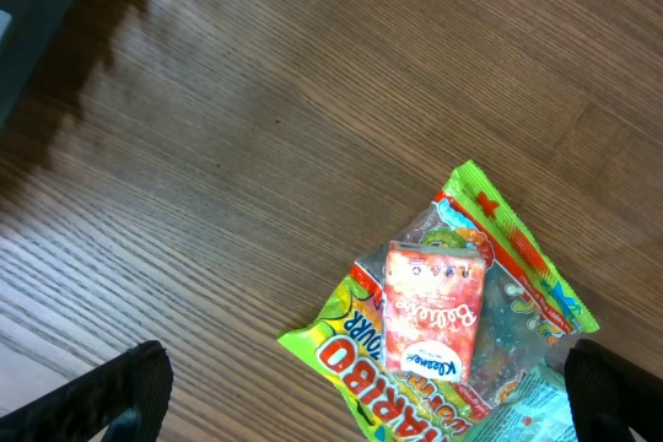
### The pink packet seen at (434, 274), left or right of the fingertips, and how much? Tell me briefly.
1.3 inches to the right, roughly.

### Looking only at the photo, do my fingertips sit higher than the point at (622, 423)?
Yes.

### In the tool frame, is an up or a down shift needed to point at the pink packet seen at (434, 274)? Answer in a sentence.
It's down in the gripper's frame.

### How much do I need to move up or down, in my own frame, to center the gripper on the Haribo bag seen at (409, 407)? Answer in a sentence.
Shift 5.7 inches down to line up.

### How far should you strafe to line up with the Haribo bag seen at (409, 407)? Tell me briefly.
Just about 1.0 inches to the right.

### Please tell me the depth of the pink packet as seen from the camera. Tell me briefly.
Around 8.3 inches.

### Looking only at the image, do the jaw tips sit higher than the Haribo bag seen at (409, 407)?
Yes.

